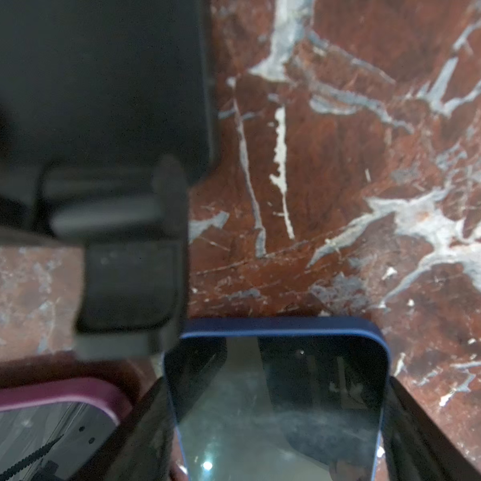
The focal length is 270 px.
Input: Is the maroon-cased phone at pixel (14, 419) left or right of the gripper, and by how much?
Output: left: 8.6 centimetres
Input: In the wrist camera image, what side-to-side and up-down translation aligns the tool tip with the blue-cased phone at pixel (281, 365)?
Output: right: 0.0 centimetres and up: 1.8 centimetres
